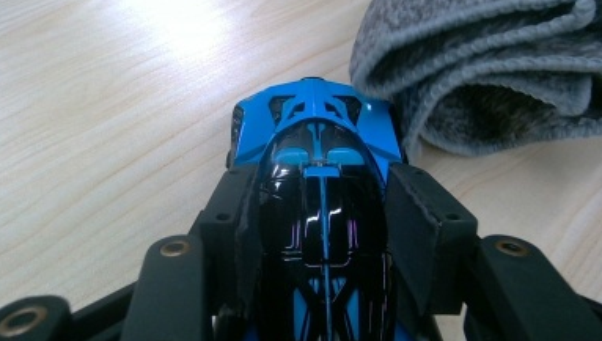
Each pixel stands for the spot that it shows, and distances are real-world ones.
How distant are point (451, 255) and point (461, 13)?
0.080 m

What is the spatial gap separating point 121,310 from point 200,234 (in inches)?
0.81

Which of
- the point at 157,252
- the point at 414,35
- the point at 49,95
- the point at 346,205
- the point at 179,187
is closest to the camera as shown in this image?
the point at 157,252

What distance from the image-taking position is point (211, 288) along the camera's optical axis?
63mm

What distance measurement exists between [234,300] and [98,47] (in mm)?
179

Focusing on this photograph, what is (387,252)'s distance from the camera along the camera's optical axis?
0.090 meters

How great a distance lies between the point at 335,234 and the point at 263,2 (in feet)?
0.581

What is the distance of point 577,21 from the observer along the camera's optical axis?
0.099 metres

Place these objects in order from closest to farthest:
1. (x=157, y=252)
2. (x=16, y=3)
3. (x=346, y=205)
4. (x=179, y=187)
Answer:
(x=157, y=252), (x=346, y=205), (x=179, y=187), (x=16, y=3)

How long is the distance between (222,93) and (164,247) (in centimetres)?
12.0

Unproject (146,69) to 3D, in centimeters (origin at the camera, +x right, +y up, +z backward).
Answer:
(-8.2, 5.4, -17.9)

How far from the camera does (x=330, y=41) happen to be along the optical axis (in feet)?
0.639

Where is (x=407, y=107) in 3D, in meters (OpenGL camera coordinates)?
(0.038, 0.022, -0.122)

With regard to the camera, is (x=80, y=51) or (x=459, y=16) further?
(x=80, y=51)

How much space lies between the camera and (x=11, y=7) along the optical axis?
20.2cm

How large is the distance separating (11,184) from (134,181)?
0.173ft

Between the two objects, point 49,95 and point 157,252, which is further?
point 49,95

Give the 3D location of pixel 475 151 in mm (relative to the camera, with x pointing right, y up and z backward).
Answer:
(77, 8, -152)

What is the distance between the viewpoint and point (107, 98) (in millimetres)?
169

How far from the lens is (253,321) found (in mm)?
82

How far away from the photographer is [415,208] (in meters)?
0.077

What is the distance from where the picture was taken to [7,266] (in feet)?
0.411

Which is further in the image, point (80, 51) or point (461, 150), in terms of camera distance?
point (80, 51)
